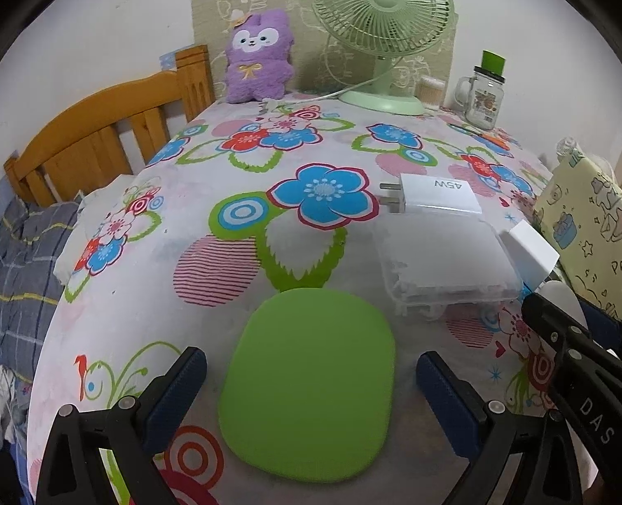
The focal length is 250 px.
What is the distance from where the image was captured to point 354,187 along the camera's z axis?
0.202 meters

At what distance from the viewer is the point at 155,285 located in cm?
13.6

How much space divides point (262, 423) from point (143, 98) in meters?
0.668

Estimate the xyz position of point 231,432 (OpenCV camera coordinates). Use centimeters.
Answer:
(-3.2, 7.1, 7.9)

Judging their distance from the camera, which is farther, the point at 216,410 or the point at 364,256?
the point at 364,256

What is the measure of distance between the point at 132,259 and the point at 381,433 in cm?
18.7

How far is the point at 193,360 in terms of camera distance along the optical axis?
9.1 centimetres

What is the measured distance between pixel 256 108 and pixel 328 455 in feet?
1.493

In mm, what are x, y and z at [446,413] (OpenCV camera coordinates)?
(51, 58, 70)

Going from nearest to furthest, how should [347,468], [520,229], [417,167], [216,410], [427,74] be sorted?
1. [347,468]
2. [216,410]
3. [520,229]
4. [417,167]
5. [427,74]

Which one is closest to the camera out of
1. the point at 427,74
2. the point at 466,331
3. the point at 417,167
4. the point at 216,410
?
the point at 216,410

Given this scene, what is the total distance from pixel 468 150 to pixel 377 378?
0.348 meters

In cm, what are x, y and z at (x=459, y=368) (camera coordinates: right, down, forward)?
(7.5, 5.7, 10.2)

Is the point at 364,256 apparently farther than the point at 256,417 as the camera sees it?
Yes

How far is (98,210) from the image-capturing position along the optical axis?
30.6 centimetres

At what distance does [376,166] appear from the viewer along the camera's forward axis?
229 mm

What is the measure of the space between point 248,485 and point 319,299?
9.4cm

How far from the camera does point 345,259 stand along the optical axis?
15.0cm

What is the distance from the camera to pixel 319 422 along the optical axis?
8.3 centimetres

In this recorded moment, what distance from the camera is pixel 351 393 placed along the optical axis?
0.091 m

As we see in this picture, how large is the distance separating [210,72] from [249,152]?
386 millimetres

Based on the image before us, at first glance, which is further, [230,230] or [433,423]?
[230,230]

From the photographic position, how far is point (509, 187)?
0.773 feet
